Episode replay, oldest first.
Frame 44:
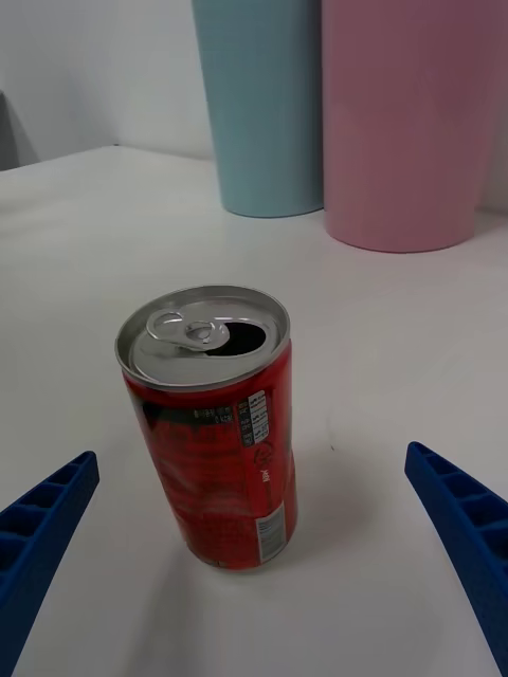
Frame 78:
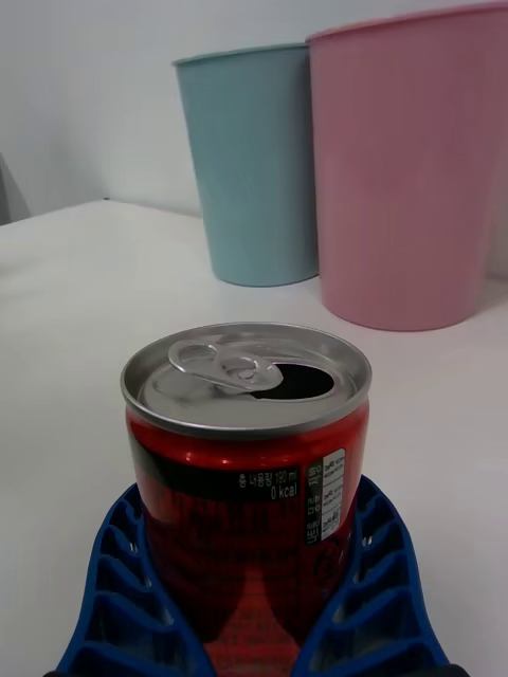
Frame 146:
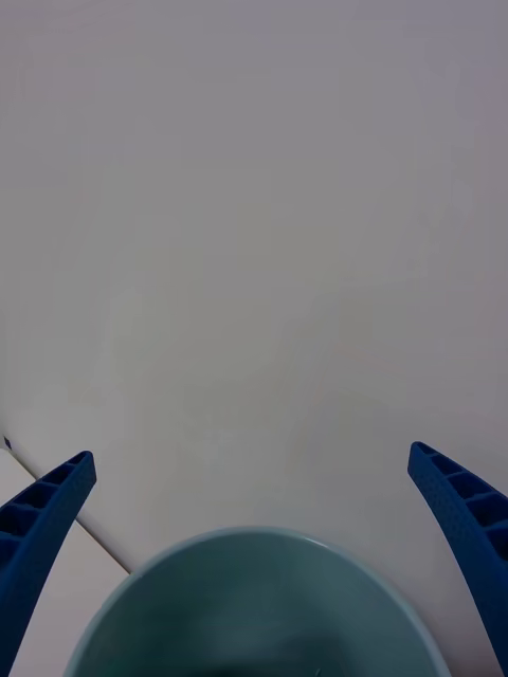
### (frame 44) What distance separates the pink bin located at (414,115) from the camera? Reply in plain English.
The depth is 31.6 cm.

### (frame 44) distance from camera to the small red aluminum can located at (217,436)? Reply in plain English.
Somewhere near 11.4 cm.

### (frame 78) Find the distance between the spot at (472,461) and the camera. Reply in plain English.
I'd say 23.6 cm.

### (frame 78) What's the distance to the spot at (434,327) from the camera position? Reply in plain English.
Maybe 35.4 cm.

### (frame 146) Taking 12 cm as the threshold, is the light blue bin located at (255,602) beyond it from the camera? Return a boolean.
true

